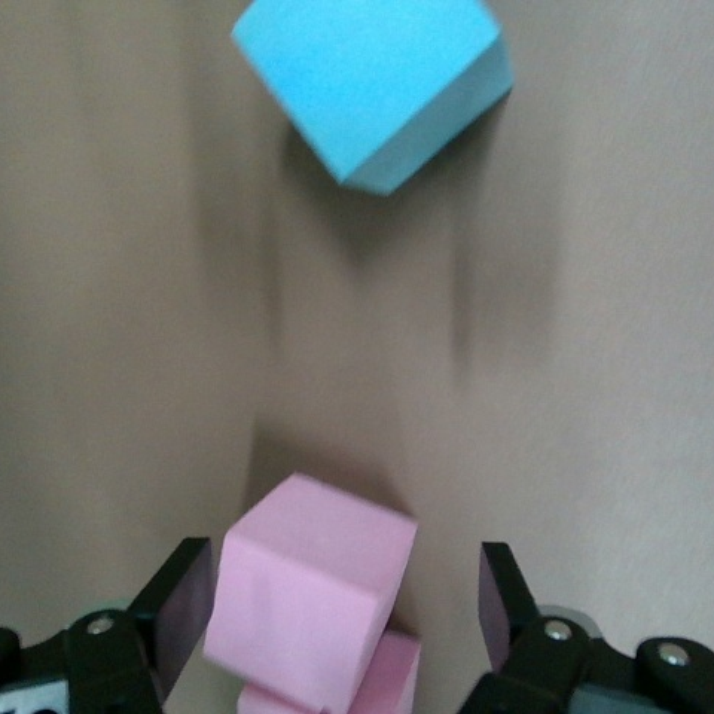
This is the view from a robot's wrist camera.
- Relative to the fingertips, is the block at column 313, row 561 or the pink cube at column 386, row 692 nearer? Use a full sentence.
- Of the block at column 313, row 561 and the pink cube at column 386, row 692, the fingers are closer to the block.
